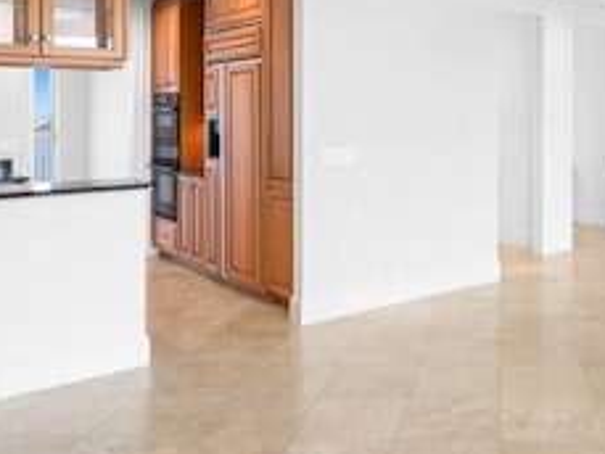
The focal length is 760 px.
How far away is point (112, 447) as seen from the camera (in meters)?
3.73

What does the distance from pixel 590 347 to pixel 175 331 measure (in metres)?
2.74

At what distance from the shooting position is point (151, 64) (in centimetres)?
800

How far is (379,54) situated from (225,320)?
2.19 m

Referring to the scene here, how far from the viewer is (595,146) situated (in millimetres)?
8864

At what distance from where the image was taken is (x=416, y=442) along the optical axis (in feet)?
11.3

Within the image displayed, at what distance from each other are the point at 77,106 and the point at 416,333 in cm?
362

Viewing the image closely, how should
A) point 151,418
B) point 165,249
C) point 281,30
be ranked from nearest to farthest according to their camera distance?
point 151,418, point 281,30, point 165,249

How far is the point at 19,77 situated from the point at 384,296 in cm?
309

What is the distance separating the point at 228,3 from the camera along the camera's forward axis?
6.36 m

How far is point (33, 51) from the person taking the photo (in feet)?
15.0

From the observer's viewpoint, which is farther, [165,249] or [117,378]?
[165,249]

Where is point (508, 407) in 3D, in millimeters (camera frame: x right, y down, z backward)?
(1019, 881, -3718)

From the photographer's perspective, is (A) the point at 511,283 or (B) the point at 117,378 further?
(A) the point at 511,283

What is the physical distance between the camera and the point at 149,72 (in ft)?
27.0

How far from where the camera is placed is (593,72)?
8680mm

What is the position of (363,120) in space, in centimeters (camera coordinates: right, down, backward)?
(47, -79, -560)

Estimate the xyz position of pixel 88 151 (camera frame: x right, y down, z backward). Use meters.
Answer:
(-1.72, -0.69, -7.09)

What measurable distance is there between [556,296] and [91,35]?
376 cm

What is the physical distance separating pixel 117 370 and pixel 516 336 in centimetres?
235

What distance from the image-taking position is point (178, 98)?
7.29 m

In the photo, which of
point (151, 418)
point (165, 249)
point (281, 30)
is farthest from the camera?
point (165, 249)
